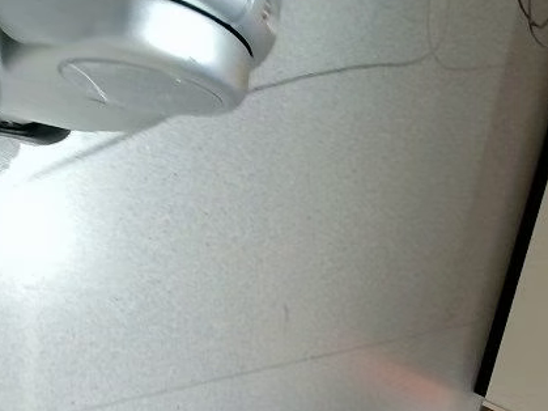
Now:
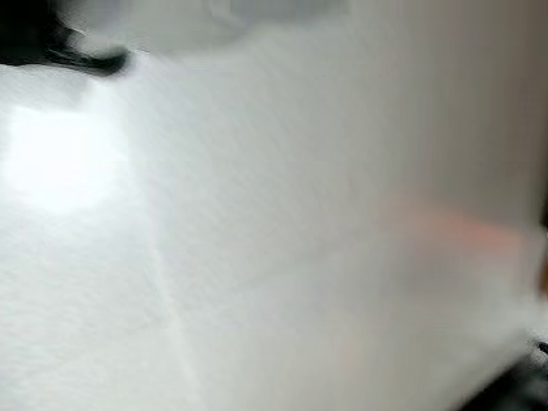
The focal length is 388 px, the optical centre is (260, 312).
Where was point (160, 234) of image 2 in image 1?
[45, 320]
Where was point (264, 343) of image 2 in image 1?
out of view
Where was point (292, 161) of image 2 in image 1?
[225, 275]
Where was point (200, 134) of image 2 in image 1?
[125, 225]
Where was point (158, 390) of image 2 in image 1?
out of view
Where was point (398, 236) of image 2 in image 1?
[329, 372]
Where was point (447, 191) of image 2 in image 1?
[384, 338]
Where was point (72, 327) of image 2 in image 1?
out of view
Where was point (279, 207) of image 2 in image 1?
[201, 318]
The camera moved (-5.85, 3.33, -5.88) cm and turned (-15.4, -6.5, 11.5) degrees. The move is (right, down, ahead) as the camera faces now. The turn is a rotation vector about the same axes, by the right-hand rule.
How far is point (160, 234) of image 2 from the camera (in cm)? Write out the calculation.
In image 1: (45, 320)
Lens distortion: small
Without the rotation = (45, 320) rotated by (15.4, 6.5, -11.5) degrees = (92, 254)
Parallax in x = 92 - 160 = -68 px
Pixels from centre = 92 - 260 = -168 px
Depth = (focal length * move right - pixels from centre * move ahead) / parallax = (388 * (-5.85) - (-168) * (-5.88)) / (-68) = (-2269.8 - 987.84) / (-68) = -3257.64 / (-68) = 47.9 cm
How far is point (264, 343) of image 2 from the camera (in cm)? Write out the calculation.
In image 1: out of view, so can't triangulate
Estimated depth ≈ 64.0 cm
